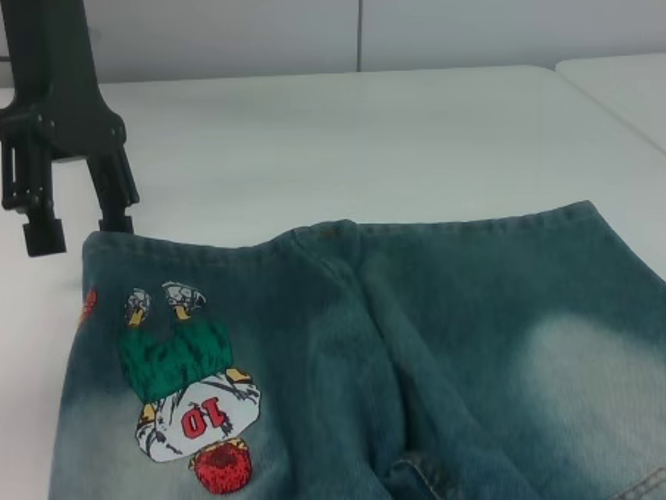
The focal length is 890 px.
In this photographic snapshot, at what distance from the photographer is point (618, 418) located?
42.1 cm

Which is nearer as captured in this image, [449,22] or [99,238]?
[99,238]

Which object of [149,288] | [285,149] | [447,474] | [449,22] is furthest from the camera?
[449,22]

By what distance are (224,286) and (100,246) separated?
0.239ft

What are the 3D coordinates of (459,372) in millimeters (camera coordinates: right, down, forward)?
(64, 62, 448)

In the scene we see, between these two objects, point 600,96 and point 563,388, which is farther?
point 600,96

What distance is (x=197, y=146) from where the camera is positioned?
0.69 meters

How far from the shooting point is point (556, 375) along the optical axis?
44.7 cm

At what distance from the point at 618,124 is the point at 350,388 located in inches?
16.57

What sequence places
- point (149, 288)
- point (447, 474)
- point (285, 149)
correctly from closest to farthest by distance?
point (447, 474), point (149, 288), point (285, 149)

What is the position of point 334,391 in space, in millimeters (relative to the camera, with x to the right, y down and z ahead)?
(1, 68, 426)

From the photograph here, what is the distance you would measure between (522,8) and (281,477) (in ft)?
1.95

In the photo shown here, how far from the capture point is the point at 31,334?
1.581 feet

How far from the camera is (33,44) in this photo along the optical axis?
0.46 metres

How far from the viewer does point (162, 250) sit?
524 millimetres

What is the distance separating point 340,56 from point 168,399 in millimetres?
481

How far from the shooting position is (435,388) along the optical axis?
0.42 meters

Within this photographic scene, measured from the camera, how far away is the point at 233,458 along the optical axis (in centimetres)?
39.6

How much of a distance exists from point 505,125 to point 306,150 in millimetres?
172

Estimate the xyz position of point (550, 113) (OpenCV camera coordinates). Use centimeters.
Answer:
(18.7, -11.7, 75.7)

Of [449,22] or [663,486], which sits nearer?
[663,486]

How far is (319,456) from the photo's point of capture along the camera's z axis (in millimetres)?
395

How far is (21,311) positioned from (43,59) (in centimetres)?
13.8
